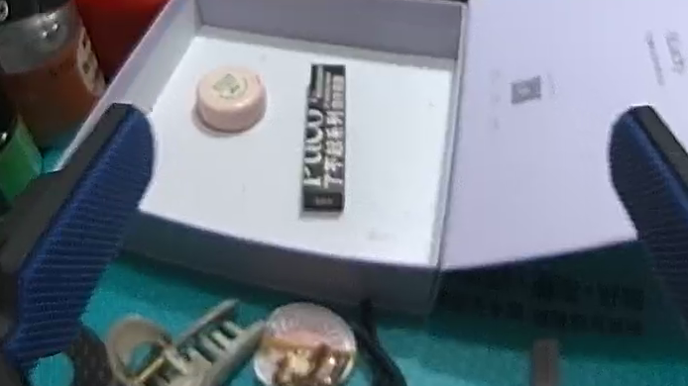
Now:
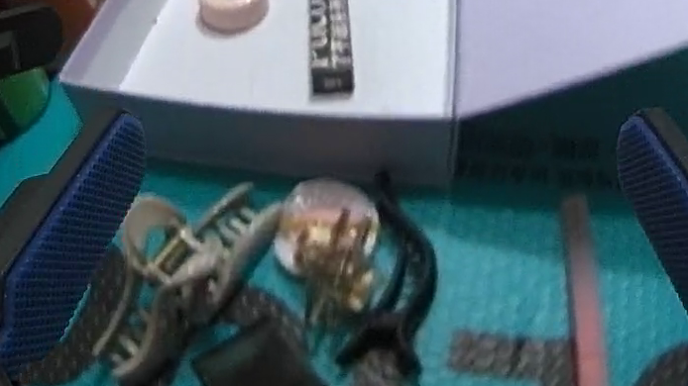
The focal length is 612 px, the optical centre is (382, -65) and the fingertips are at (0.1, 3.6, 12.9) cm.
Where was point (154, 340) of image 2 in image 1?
out of view
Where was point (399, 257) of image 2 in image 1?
[373, 385]
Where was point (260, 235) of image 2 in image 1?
[241, 351]
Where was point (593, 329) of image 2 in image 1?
out of view
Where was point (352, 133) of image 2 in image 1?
[339, 267]
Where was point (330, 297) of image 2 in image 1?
out of view
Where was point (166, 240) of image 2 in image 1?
[151, 356]
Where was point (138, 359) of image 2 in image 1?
out of view
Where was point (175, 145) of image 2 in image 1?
[165, 249]
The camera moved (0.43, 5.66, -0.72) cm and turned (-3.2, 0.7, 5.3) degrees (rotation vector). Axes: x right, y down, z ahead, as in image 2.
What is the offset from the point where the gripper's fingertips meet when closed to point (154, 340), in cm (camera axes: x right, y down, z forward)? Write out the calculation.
In image 1: out of view, so can't triangulate
Depth by eye ≈ 21.8 cm
Right of the camera ≈ -10.3 cm
Down from the camera ≈ 18.4 cm
Offset = (right, down, depth) − fingertips = (-10.3, 18.4, 21.8) − (0.1, 3.6, 12.9) = (-10.4, 14.8, 8.9) cm
If I closed now, would that point be between the fingertips? no
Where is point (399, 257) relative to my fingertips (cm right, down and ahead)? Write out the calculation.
In image 1: (373, 385)
Lens distortion: too large to triangulate
Depth by eye ≈ 25.8 cm
Right of the camera ≈ 0.8 cm
Down from the camera ≈ 15.1 cm
Offset = (right, down, depth) − fingertips = (0.8, 15.1, 25.8) − (0.1, 3.6, 12.9) = (0.7, 11.5, 12.9) cm
If I closed now, would that point be between the fingertips? no
